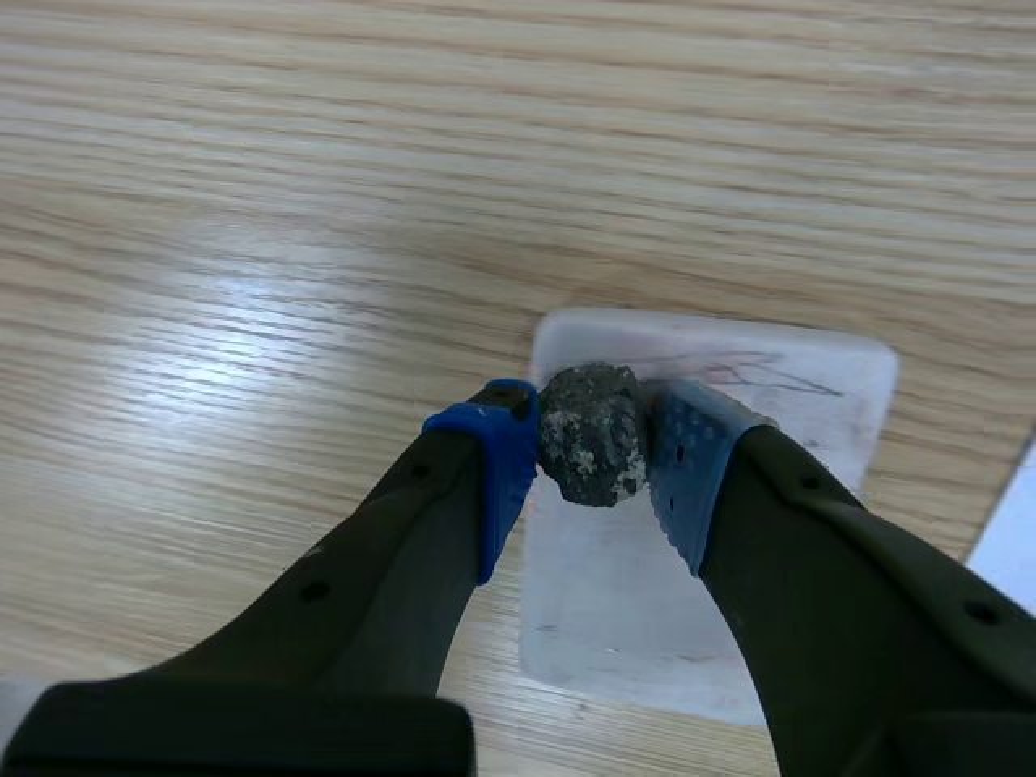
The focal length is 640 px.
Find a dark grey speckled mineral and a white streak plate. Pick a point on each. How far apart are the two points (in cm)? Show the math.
Dark grey speckled mineral: at (591, 433), depth ≈ 12.7 cm
White streak plate: at (810, 405), depth ≈ 11.8 cm
Difference across the image ≈ 4.0 cm
Depth difference = 12.7 − 11.8 = 0.9 cm
Straight-line distance = √(difference across the image² + depth difference²) = √(4.0² + 0.9²) = 4.1 cm
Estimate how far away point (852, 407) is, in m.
0.118
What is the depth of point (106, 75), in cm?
11.9
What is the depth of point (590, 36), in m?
0.101
